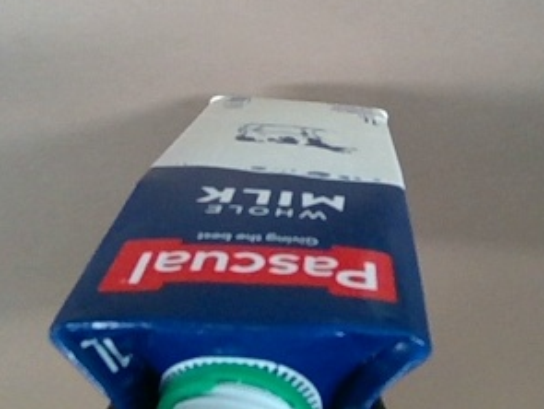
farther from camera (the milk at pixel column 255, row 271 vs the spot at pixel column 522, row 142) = The spot at pixel column 522, row 142.
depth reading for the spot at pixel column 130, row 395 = 5.0 inches.
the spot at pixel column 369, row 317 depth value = 4.9 inches.
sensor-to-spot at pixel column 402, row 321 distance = 4.9 inches.
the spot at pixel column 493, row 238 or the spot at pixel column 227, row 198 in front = The spot at pixel column 227, row 198.
